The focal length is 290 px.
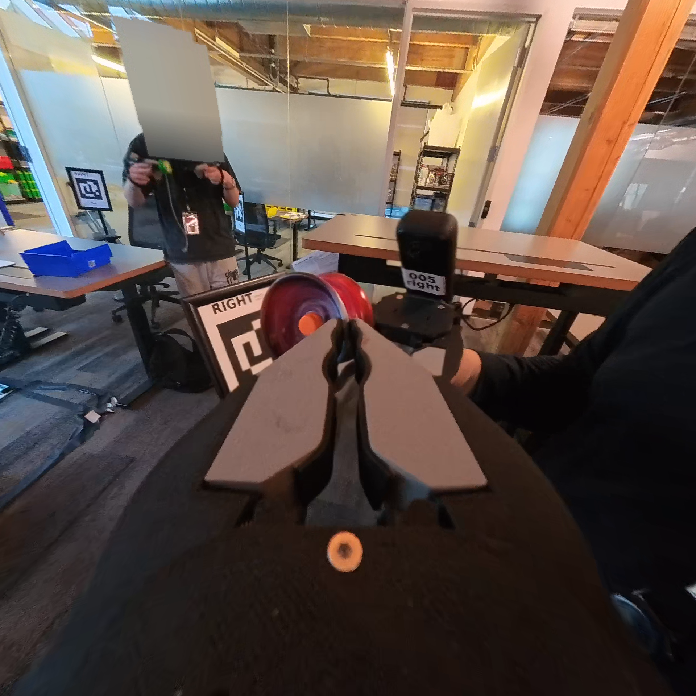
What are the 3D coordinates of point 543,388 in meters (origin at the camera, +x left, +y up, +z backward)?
(-0.241, -0.050, -0.361)

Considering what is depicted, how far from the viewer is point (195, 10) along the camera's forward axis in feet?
8.884

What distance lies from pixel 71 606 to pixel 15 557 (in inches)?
13.05

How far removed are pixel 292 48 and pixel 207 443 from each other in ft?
16.988

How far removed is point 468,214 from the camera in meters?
2.978

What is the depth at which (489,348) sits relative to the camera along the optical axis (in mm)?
2714

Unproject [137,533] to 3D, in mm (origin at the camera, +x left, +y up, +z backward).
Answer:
(40, -35, -56)

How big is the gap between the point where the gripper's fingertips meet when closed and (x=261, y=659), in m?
0.127

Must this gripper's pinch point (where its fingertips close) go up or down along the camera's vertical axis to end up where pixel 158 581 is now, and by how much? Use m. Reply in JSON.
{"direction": "down", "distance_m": 0.052}

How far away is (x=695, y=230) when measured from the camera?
26.4 centimetres

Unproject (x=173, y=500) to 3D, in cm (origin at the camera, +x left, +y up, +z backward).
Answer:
(3.7, -3.2, -6.1)

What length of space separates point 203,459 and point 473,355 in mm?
342

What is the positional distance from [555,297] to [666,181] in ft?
10.058

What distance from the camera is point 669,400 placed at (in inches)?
7.93

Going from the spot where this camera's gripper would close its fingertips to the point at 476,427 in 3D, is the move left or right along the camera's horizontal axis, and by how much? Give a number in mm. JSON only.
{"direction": "right", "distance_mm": 34}

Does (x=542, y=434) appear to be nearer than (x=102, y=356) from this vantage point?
Yes

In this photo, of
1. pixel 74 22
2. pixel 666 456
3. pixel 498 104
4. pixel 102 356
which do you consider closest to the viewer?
pixel 666 456

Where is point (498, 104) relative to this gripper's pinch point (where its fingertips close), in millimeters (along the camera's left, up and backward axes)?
(-1309, 2093, -2380)

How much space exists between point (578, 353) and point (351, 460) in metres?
1.386

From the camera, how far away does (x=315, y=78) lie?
3.801 m

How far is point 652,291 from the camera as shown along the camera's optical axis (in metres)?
0.275

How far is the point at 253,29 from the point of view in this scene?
10.093 feet

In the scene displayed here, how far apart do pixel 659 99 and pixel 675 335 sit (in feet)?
14.718

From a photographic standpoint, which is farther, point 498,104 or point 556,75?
point 556,75

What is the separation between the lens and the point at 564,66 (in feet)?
9.816

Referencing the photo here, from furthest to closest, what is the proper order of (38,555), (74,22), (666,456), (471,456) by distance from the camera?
(74,22) > (38,555) > (666,456) > (471,456)

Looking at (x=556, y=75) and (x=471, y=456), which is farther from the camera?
(x=556, y=75)
